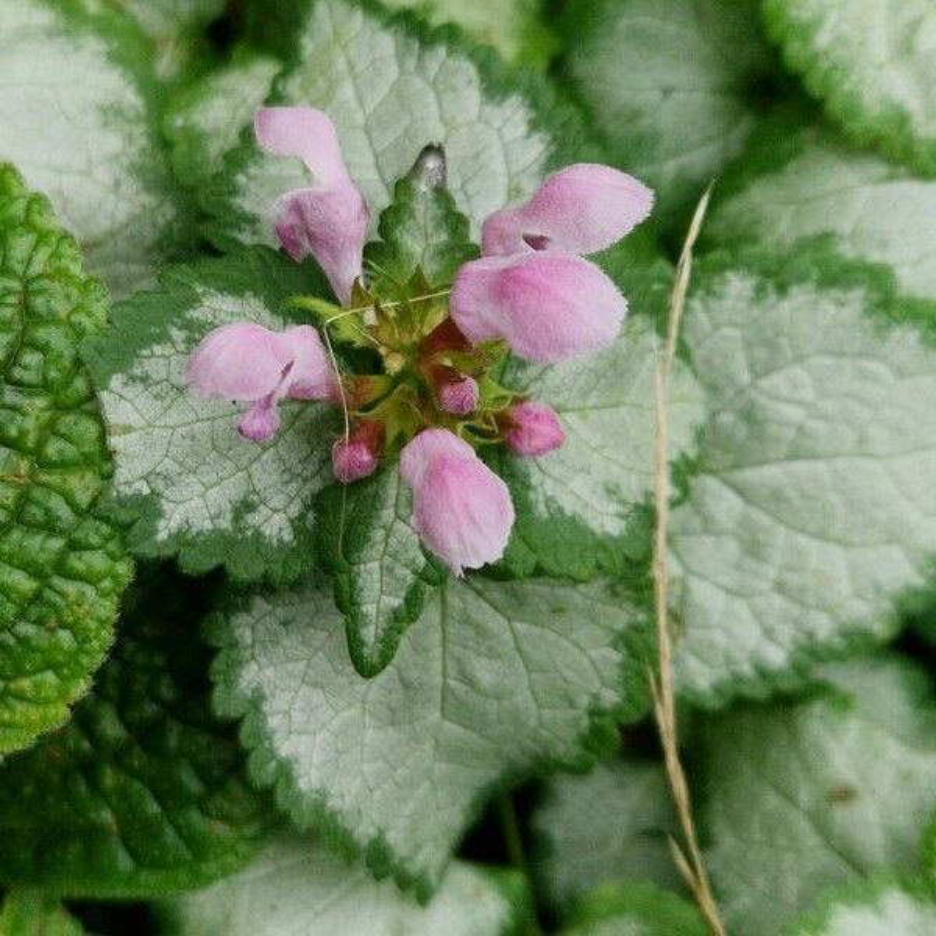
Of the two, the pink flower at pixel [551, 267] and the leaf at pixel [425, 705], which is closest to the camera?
the pink flower
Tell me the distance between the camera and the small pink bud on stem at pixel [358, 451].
19.6 centimetres
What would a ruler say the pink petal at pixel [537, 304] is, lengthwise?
1.6 centimetres
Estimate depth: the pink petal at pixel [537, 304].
18.1 centimetres
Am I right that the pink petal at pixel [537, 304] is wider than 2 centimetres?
no
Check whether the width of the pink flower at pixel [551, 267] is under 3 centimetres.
yes
